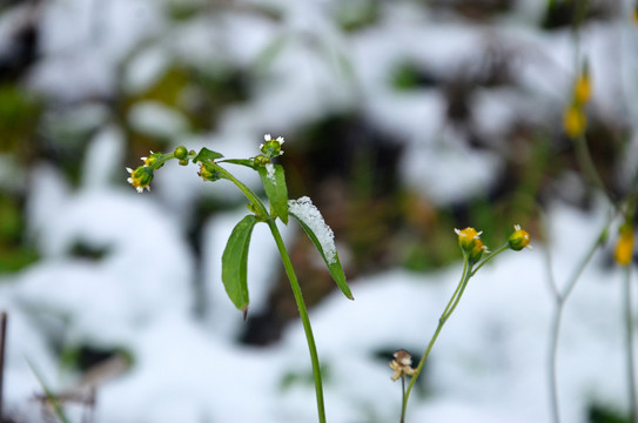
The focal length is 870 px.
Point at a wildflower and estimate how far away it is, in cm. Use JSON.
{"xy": [624, 244], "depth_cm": 28.0}
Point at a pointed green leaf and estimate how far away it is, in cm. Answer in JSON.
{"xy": [319, 244], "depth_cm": 19.9}
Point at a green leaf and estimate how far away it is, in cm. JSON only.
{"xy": [237, 262], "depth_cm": 19.6}
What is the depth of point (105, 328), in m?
0.400
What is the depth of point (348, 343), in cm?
38.4
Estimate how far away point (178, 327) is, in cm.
41.9
